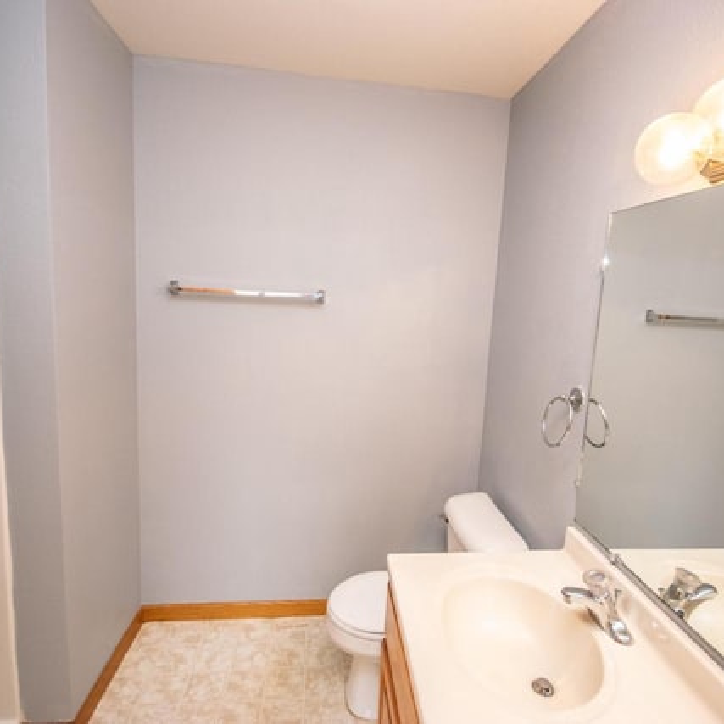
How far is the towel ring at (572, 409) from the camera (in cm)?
138.4
